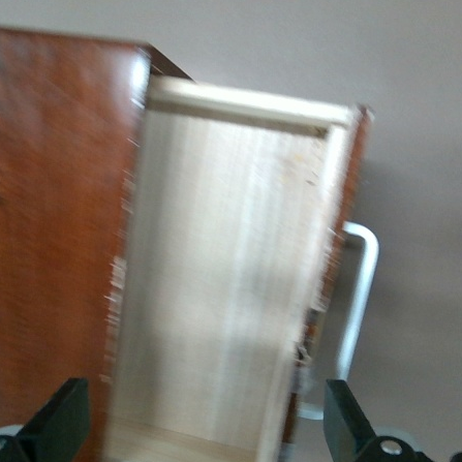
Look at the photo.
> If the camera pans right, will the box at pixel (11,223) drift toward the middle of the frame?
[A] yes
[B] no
B
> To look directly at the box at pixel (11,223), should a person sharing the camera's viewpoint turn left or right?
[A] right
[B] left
B
